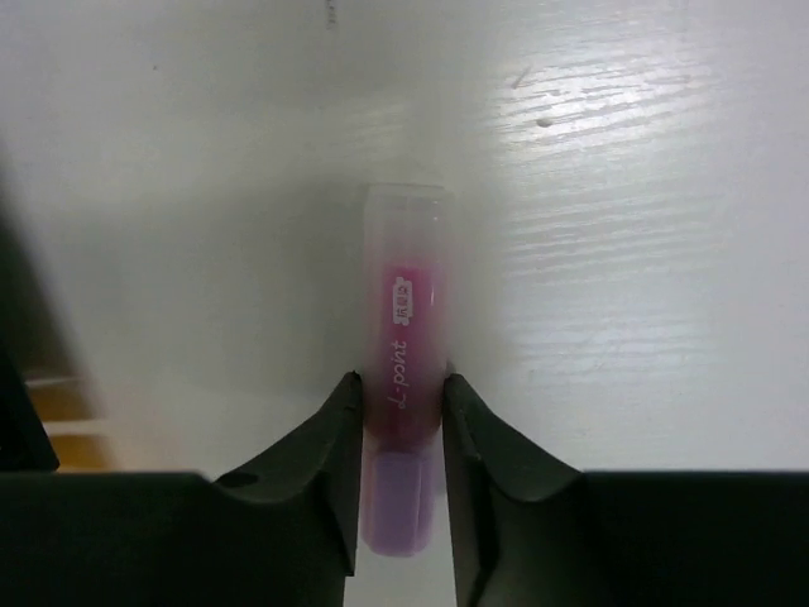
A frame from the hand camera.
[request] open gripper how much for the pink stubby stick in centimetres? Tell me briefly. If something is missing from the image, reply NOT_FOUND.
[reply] Probably around 2.2 cm.
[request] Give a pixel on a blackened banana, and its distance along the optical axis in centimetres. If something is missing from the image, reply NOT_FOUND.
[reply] NOT_FOUND
